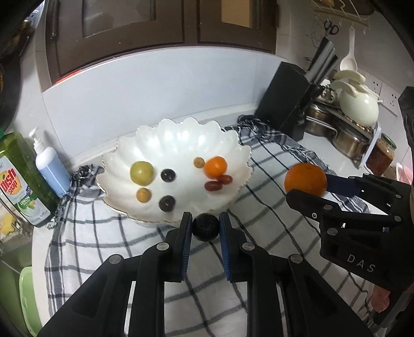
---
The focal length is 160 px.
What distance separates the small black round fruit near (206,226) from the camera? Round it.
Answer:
5 inches
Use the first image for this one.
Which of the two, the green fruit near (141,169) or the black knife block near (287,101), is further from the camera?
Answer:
the black knife block
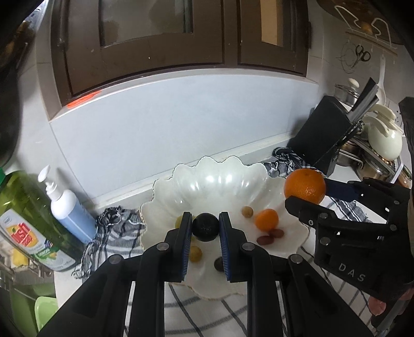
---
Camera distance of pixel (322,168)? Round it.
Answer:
15 inches
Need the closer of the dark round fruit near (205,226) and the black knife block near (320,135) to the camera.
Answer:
the dark round fruit
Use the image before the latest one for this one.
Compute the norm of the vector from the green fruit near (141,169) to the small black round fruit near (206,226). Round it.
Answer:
8 inches
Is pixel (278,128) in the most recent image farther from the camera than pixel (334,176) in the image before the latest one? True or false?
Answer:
true
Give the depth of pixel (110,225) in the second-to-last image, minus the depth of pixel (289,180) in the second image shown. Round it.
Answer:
4 inches
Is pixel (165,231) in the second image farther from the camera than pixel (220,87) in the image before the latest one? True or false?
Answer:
false
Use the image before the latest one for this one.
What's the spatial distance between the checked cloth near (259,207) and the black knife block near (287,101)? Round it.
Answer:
12 inches
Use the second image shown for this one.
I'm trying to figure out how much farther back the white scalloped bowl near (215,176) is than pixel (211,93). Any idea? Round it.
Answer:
3 inches
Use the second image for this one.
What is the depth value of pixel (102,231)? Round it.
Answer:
10 inches
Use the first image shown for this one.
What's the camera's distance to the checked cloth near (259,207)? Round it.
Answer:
11 inches
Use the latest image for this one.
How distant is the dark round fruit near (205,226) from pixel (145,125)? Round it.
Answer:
8 inches
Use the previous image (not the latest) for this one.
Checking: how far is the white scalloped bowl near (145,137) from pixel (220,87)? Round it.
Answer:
10 inches
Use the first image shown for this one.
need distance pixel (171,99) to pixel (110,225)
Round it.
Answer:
12 inches
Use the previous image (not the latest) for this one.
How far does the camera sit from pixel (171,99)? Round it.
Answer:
14 inches
